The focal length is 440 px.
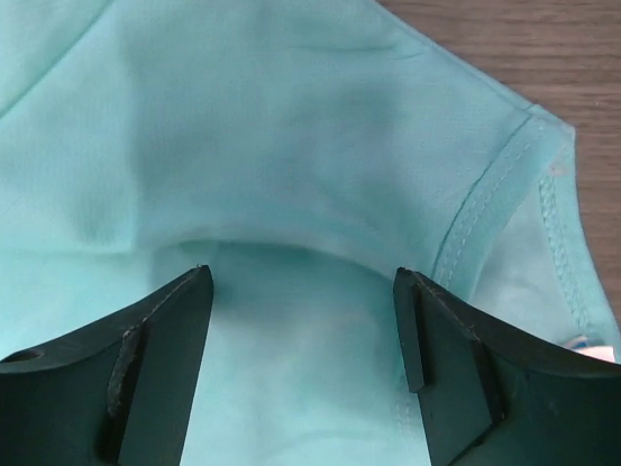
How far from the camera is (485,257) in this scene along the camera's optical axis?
0.508 ft

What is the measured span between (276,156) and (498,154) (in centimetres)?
7.4

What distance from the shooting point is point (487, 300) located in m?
0.159

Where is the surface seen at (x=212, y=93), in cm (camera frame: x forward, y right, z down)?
(14.5, -3.2, -4.6)

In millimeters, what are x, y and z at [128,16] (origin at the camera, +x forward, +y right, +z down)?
(139, -58, -69)

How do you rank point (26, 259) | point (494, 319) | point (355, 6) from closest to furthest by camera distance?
point (494, 319), point (355, 6), point (26, 259)

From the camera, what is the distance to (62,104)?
0.481 feet

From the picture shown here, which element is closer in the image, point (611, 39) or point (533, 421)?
point (533, 421)

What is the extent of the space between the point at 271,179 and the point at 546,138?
0.093 meters

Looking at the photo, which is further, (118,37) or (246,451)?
(246,451)

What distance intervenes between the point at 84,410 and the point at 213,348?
0.100 meters

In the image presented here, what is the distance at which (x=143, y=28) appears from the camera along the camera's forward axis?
0.458 ft

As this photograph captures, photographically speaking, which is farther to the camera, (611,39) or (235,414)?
(235,414)

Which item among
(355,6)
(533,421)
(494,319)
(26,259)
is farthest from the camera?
(26,259)

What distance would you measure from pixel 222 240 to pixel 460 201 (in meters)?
0.084

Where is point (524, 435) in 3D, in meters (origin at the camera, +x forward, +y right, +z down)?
(0.065, 0.032, 0.030)

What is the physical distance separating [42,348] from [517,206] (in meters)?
0.143

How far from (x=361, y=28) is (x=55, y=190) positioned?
116mm

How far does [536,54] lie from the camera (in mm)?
142

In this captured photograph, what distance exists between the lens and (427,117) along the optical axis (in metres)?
0.144

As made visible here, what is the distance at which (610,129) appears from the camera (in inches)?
5.80

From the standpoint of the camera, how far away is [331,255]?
15.8 centimetres

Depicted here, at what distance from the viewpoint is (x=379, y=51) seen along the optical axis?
5.56 inches
